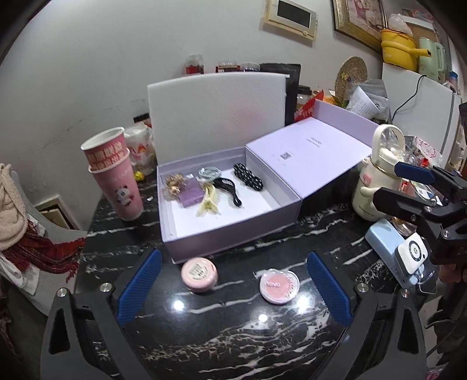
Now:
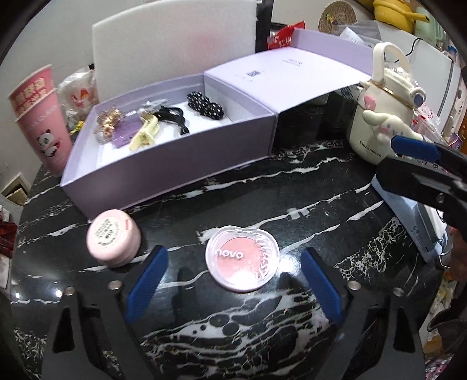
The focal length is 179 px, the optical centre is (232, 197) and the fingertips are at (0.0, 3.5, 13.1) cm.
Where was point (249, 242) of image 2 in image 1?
[283, 278]
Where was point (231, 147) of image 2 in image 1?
[273, 221]
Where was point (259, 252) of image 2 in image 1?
[288, 283]
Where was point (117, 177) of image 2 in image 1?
[204, 239]
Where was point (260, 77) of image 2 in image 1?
[291, 161]
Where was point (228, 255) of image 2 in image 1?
[272, 285]
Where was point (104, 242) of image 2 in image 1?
[197, 277]
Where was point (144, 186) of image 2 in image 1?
[219, 244]
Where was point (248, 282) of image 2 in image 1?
[282, 299]
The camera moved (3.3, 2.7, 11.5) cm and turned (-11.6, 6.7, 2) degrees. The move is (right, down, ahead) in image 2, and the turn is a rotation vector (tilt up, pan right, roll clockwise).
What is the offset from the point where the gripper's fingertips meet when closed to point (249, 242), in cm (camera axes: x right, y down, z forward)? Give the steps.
Match in image 1: (283, 278)
Lens distortion: too large to triangulate
Depth by eye ≈ 13.3 cm
Right of the camera = (x − centre x) × depth / focal length = (249 − 232) × 13.3 / 179 = 1.3 cm
Down from the camera = (y − centre y) × depth / focal length = (242 − 197) × 13.3 / 179 = 3.3 cm
Offset = (right, down, depth) − fingertips = (1.3, 3.3, 13.3) − (0.0, 3.5, 13.1) = (1.3, -0.2, 0.2) cm
Would closing now pinch that exact spot? yes
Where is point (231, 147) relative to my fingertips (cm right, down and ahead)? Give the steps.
Match in image 1: (273, 221)
Lens distortion: small
With the camera's turn undone = (273, 221) rotated by (11.6, -6.7, -2) degrees = (251, 183)
Shift in y = 183 − 147 = 36 px
Pixels from centre = 183 − 197 = -14 px
Depth = (focal length × move down − pixels from centre × move ahead) / shift = (179 × 2.7 − (-14) × 11.5) / 36 = (483.3 − (-161)) / 36 = 644.3 / 36 = 17.9 cm
Right of the camera ≈ -0.2 cm
Down from the camera ≈ -5.2 cm
Offset = (right, down, depth) − fingertips = (-0.2, -5.2, 17.9) − (0.0, 3.5, 13.1) = (-0.2, -8.7, 4.8) cm
Would closing now pinch that exact spot? no
